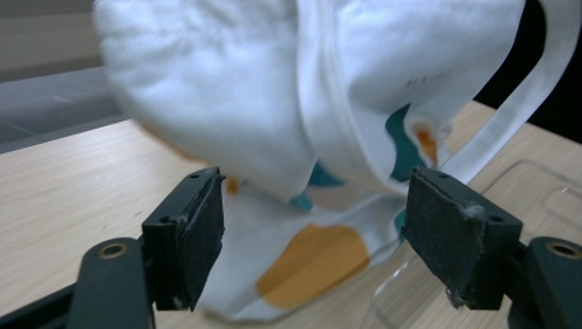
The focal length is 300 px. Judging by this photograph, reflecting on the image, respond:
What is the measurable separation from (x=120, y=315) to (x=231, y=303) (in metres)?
0.204

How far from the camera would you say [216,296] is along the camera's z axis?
231mm

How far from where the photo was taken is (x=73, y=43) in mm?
1198

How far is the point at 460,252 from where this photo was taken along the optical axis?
0.074m

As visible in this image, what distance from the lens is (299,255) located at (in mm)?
253

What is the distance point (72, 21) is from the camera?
1158 millimetres

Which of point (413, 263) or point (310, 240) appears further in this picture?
point (413, 263)

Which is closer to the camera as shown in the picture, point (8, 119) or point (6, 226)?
point (6, 226)

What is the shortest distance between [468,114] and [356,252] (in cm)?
44.3

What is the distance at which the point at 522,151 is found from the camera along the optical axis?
475 millimetres

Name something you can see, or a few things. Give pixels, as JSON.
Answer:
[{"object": "bag", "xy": [227, 103]}]

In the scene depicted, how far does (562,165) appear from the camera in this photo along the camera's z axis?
45.2cm

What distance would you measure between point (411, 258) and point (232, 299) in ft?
0.603

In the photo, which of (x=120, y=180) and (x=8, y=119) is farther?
(x=8, y=119)

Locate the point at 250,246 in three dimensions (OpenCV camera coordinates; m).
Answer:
(-0.033, 0.066, 0.242)

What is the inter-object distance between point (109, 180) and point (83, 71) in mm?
1945

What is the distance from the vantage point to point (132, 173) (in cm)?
37.5

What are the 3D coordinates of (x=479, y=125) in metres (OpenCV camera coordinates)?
(0.341, -0.071, 0.535)
